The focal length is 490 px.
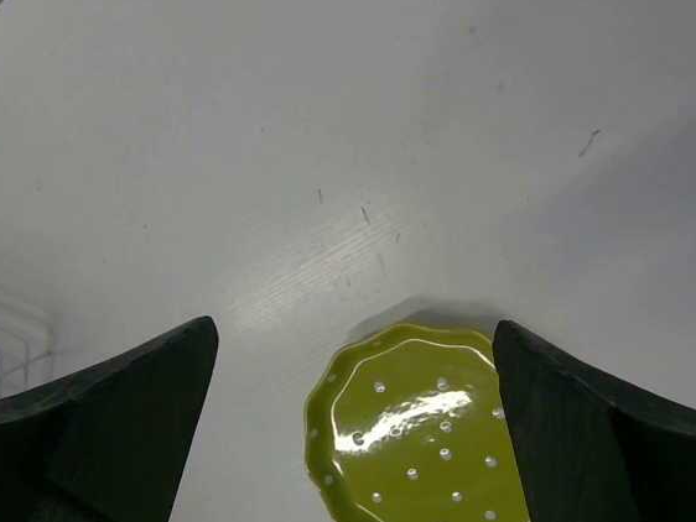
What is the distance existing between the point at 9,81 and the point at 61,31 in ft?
0.242

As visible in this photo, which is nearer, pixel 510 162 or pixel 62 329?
pixel 510 162

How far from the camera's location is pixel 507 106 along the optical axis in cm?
30.4

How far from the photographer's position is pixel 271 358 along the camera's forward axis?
1.280 feet

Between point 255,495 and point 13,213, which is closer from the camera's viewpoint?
point 255,495

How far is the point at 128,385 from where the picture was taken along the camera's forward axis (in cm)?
10.0

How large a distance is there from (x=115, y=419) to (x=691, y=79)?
32.5 centimetres

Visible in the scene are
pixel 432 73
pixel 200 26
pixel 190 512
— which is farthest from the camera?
pixel 190 512

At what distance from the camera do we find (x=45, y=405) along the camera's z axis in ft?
0.274

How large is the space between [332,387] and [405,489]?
94 mm

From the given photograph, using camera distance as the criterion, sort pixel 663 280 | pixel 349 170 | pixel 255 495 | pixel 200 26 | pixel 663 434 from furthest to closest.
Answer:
pixel 255 495 > pixel 200 26 > pixel 349 170 > pixel 663 280 > pixel 663 434

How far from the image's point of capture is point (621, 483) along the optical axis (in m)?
0.071

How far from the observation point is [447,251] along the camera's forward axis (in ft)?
1.081

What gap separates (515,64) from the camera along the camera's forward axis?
0.981 ft

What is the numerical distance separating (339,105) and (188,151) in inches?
5.15

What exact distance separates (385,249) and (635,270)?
0.527 feet

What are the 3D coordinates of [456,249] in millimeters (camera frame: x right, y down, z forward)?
(73, -8, 327)

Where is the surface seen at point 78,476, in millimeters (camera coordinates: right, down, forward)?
(-46, 37, 83)

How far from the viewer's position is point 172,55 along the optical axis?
1.256 feet

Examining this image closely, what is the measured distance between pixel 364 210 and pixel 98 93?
25.0 centimetres

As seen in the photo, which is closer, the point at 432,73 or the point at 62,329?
the point at 432,73

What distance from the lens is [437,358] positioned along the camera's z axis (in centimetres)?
33.3

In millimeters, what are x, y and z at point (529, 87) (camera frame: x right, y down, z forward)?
(113, -108, 298)
